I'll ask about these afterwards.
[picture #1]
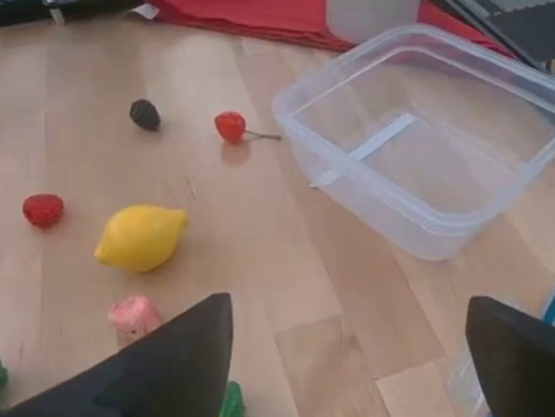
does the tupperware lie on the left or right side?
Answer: Right.
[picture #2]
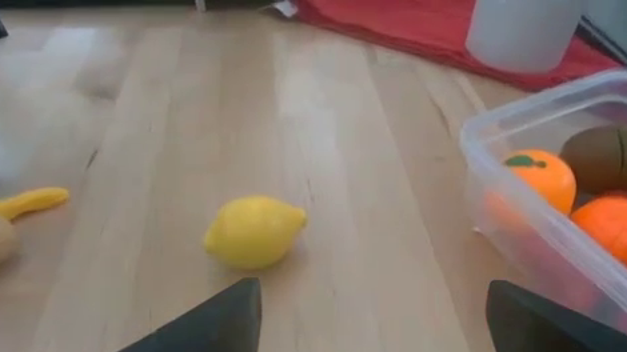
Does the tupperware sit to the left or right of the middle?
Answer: Right.
